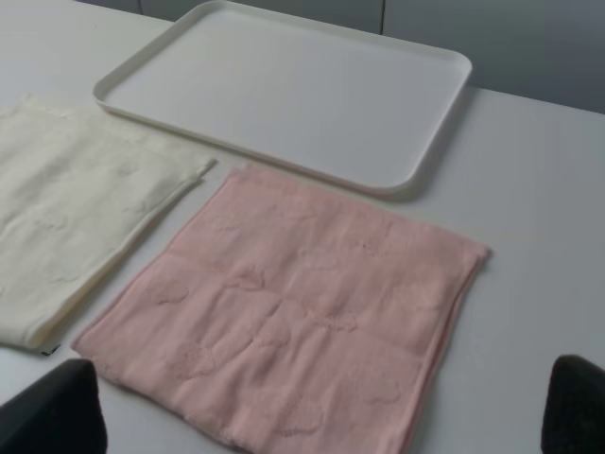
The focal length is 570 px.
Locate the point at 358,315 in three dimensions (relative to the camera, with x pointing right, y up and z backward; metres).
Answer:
(0.041, -0.066, -0.441)

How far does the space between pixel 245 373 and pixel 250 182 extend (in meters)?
0.20

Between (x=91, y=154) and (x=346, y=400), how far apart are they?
35.0 centimetres

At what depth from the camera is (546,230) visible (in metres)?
0.50

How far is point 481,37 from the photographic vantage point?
72.8cm

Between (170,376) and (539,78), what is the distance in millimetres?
582

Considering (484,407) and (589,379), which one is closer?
(589,379)

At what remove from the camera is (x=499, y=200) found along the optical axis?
527mm

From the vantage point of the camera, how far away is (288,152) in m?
0.58

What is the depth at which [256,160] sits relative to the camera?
573 mm

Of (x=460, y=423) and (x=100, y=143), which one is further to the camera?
(x=100, y=143)

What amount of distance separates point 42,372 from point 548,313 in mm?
378

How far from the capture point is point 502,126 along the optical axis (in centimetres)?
59.8

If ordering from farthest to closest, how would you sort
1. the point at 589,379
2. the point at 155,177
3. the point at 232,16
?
the point at 232,16, the point at 155,177, the point at 589,379

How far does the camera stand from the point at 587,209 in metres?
0.52

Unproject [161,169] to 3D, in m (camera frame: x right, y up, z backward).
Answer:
(-0.138, 0.057, -0.553)

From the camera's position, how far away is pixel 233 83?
0.66 meters

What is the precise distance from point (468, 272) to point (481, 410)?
11.5cm

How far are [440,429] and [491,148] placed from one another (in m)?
0.30

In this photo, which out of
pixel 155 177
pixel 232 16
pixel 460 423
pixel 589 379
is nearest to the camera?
pixel 589 379

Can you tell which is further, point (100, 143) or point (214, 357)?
point (100, 143)

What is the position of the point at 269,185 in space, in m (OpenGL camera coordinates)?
(-0.033, 0.040, -0.541)

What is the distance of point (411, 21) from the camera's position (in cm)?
75.6
